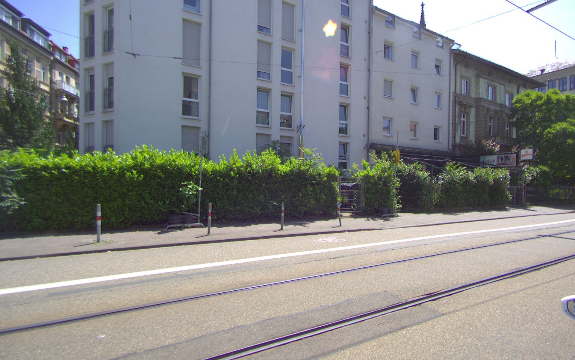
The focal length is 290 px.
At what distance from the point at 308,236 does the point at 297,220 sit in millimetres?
2725

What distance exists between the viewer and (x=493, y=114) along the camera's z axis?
31.0 m

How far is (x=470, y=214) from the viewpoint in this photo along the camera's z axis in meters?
15.2

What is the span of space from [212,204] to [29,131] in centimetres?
2451

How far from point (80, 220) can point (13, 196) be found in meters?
1.60

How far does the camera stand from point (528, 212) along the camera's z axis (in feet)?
56.6

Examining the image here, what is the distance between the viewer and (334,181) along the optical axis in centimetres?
1295

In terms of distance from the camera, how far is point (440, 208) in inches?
681

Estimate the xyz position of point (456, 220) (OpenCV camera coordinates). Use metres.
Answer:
(7.73, 1.68, 13.64)

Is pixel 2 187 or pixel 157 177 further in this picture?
pixel 157 177

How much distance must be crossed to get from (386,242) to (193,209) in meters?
6.31

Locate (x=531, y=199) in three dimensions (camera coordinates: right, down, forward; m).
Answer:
(19.30, 1.34, 23.56)

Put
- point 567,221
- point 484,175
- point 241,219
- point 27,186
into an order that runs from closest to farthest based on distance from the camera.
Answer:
point 27,186 → point 241,219 → point 567,221 → point 484,175

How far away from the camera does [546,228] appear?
10303 millimetres

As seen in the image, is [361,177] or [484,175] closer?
[361,177]

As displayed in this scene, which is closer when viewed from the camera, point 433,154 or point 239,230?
point 239,230

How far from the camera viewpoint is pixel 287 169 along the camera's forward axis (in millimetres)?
12049

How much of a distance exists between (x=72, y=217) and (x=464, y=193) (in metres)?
19.7

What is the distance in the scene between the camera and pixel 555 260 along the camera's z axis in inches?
229

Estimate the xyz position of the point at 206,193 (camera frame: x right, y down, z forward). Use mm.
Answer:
(-2924, 382, 10344)

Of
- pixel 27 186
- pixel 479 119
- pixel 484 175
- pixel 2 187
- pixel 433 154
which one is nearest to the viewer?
pixel 2 187

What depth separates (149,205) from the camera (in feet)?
30.7

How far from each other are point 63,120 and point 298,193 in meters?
38.9
